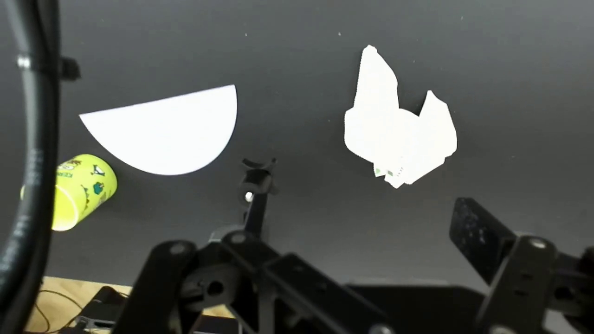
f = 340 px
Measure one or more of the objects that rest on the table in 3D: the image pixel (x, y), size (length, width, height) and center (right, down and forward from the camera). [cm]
yellow-green cup: [84, 182]; [9.0, 5.4, 9.2]; [-32.8, 3.5, 53.4] cm

